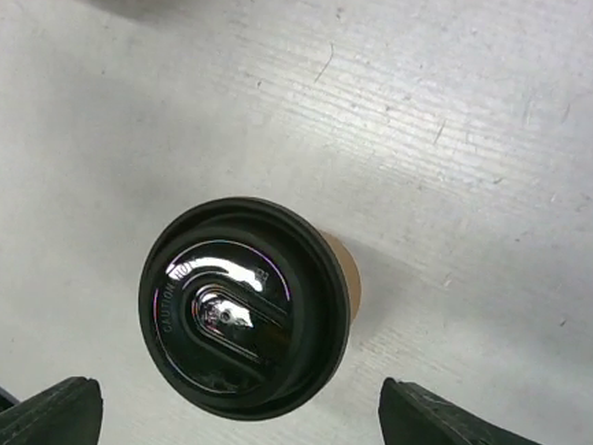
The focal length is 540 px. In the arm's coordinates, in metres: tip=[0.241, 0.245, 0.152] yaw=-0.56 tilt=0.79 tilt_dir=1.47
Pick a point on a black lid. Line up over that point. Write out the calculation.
Black lid: pixel (245, 304)
Going straight down, the gripper lands at: (284, 328)
Offset right in the picture ≈ -0.015 m
Offset up in the picture ≈ 0.007 m
Picture right, in the arm's axes = (cos(yaw), sin(yaw)) = (cos(-0.56), sin(-0.56)) = (0.847, -0.531)
Picture up, in the arm's axes = (-sin(yaw), cos(yaw)) = (0.531, 0.847)
Move = offset right · picture right + offset up · picture up = -0.015 · (0.847, -0.531) + 0.007 · (0.531, 0.847) = (-0.009, 0.014) m
Target = tip + move = (0.241, 0.245) + (-0.009, 0.014) = (0.232, 0.259) m
Distance to move = √((-0.009)² + 0.014²) = 0.017 m
Lined up already (within 0.02 m)? 0.017 < 0.02, so yes
